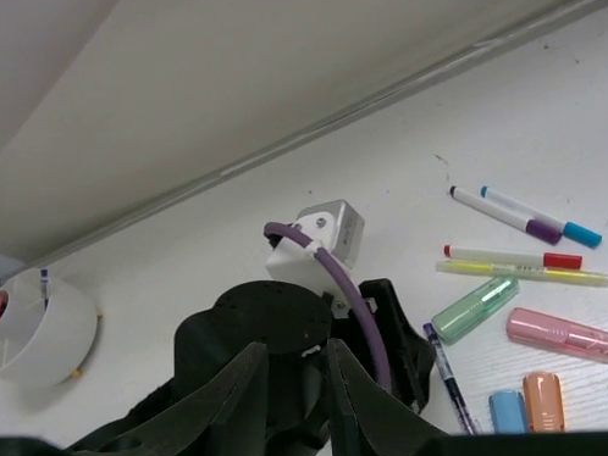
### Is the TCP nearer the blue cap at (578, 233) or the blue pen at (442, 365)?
blue pen

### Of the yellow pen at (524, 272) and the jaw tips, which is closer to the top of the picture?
the yellow pen at (524, 272)

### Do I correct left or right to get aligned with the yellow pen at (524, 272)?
right

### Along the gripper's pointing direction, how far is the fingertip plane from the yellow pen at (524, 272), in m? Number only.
0.21

